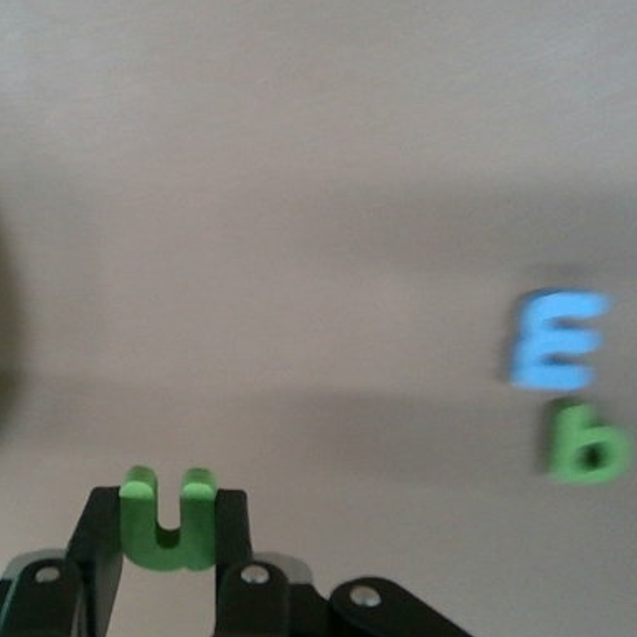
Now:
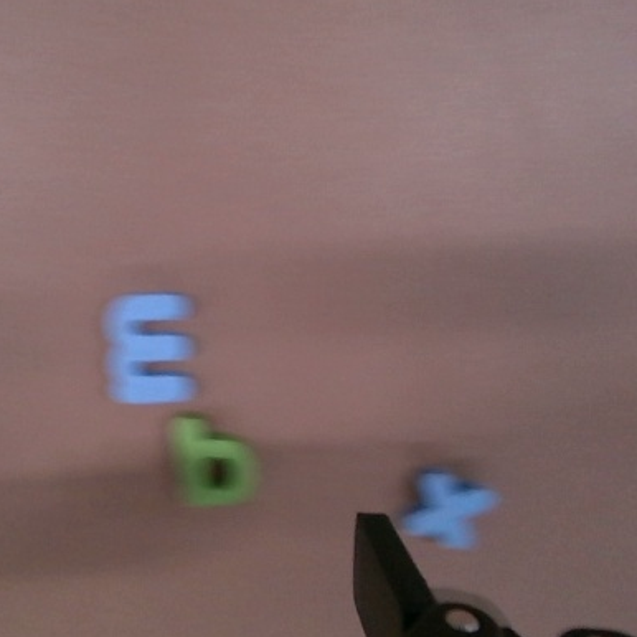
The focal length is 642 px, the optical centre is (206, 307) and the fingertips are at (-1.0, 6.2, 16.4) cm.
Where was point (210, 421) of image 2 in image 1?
[599, 408]
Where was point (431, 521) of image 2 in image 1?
out of view
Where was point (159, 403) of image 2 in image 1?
[556, 389]
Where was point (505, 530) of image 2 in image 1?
out of view
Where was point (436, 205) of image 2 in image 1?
out of view
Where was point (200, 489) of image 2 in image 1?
[571, 469]
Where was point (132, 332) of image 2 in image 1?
[549, 327]
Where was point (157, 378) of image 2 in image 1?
[561, 368]
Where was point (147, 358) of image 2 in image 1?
[556, 351]
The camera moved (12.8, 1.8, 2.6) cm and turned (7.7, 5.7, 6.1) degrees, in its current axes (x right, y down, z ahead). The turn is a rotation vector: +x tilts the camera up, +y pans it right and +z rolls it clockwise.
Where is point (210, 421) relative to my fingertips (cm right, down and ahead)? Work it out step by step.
In image 1: (599, 408)
Lens distortion: small
Without the rotation = (599, 408) rotated by (-7.7, -5.7, -6.1) degrees = (537, 452)
Parallax in x = 537 − 210 = 327 px
Pixels from centre = 537 − 206 = 331 px
Depth = (focal length × move right − pixels from centre × move ahead) / parallax = (642 × 12.8 − 331 × 2.6) / 327 = (8217.6 − 860.6) / 327 = 7357 / 327 = 22.5 cm
Right of the camera = (x − centre x) × depth / focal length = (210 − 206) × 22.5 / 642 = 0.1 cm
Down from the camera = (y − centre y) × depth / focal length = (421 − 307) × 22.5 / 642 = 4.0 cm
Offset = (right, down, depth) − fingertips = (0.1, 4.0, 22.5) − (-1.0, 6.2, 16.4) = (1.1, -2.2, 6.1) cm
Between the fingers? no
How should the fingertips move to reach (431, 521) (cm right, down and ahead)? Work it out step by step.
In image 1: out of view, so can't triangulate
Estimated depth ≈ 22.4 cm
Right of the camera = (x − centre x) × depth / focal length = (431 − 206) × 22.4 / 642 = 7.9 cm
Down from the camera = (y − centre y) × depth / focal length = (521 − 307) × 22.4 / 642 = 7.5 cm
Offset = (right, down, depth) − fingertips = (7.9, 7.5, 22.4) − (-1.0, 6.2, 16.4) = (8.9, 1.3, 6.0) cm
Between the fingers? no
